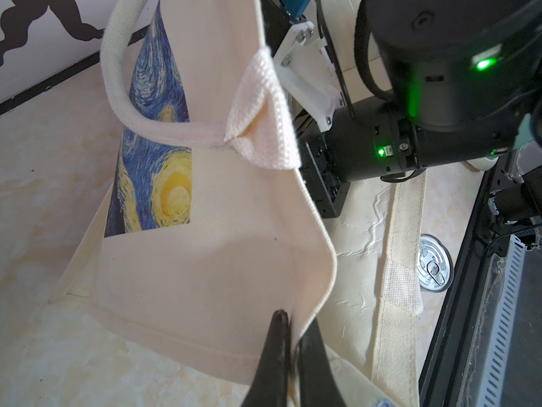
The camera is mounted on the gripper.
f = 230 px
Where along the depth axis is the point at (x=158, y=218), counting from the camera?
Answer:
Roughly 16.6 centimetres.
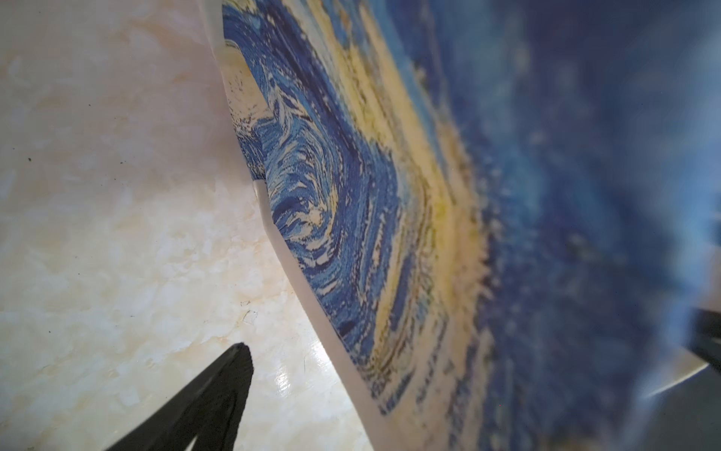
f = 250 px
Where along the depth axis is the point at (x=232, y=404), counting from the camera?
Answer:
Roughly 8.5 centimetres.
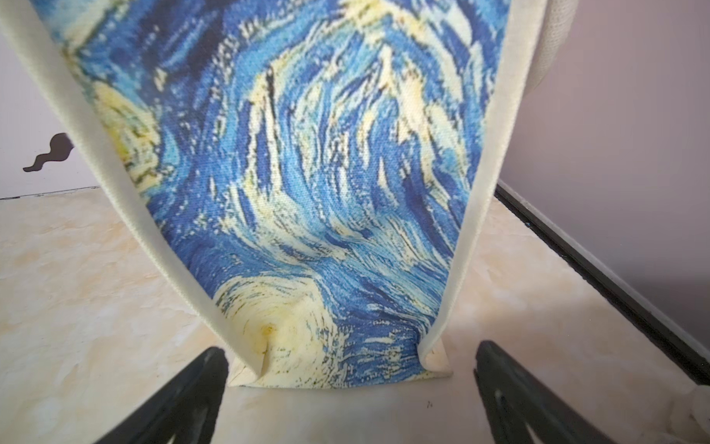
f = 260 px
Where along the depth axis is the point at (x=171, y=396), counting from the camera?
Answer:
Roughly 7.1 centimetres.
